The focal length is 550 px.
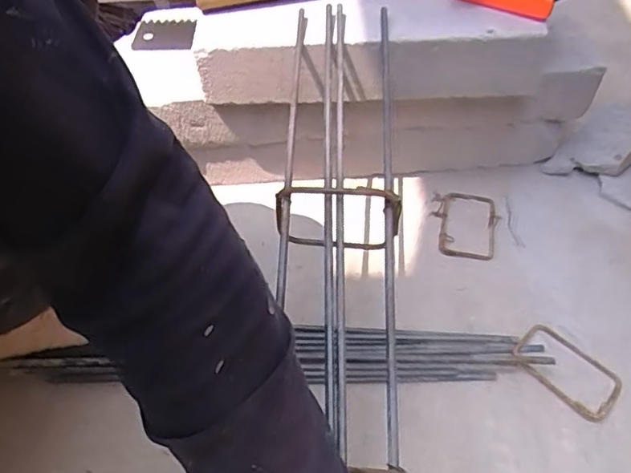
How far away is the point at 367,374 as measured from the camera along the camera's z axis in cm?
56.2

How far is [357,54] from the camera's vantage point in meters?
0.568

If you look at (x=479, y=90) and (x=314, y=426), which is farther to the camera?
(x=479, y=90)

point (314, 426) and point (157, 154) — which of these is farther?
point (314, 426)

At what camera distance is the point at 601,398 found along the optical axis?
20.93 inches

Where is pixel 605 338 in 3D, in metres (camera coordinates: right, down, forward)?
(0.302, 0.106, 0.574)

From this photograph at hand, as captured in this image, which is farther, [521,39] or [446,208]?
[446,208]

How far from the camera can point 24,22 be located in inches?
8.09

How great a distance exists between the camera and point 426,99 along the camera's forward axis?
2.028 ft

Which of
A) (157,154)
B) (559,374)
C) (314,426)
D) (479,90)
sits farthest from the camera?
(479,90)

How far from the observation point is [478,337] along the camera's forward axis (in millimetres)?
580

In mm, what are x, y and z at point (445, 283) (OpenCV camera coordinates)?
(149, 54, 635)

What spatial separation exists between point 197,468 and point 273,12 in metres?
0.519

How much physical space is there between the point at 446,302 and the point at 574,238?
0.593ft

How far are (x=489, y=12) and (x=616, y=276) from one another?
32.5 centimetres

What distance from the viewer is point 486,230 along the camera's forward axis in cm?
67.0

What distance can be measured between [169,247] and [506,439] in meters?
0.415

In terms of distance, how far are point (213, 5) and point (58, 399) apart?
0.444m

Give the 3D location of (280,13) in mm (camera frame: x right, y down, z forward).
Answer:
(-39, -252, 623)

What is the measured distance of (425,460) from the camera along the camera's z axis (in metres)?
0.504

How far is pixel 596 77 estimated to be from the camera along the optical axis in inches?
24.78

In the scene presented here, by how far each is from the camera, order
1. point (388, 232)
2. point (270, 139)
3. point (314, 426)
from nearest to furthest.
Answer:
point (314, 426) < point (388, 232) < point (270, 139)
